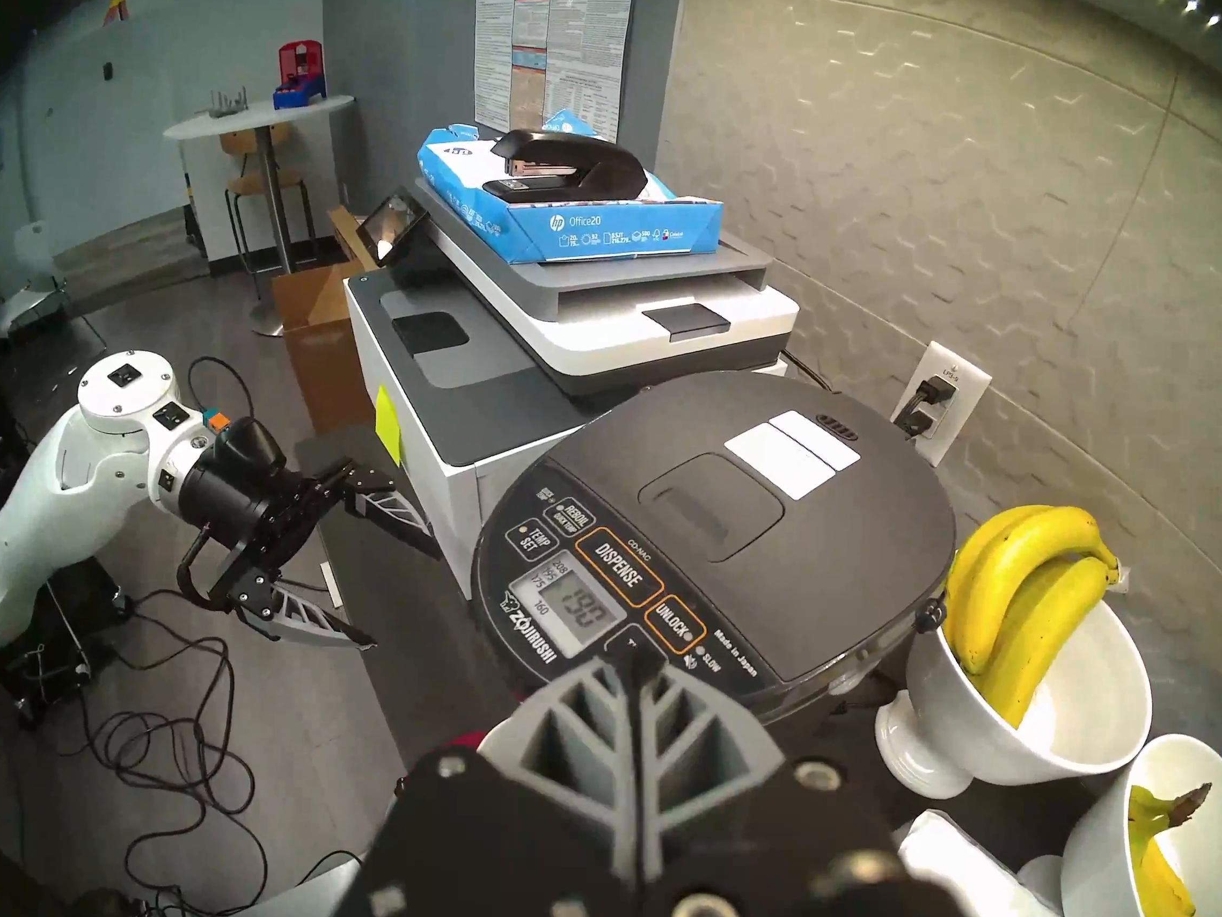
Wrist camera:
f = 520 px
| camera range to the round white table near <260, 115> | 178.3 cm |
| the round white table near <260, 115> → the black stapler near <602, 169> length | 243.6 cm |
